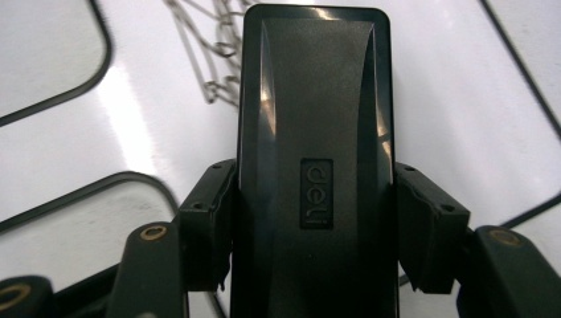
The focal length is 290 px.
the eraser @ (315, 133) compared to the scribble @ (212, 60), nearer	the eraser
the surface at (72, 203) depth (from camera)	11 cm
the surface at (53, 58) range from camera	12 cm
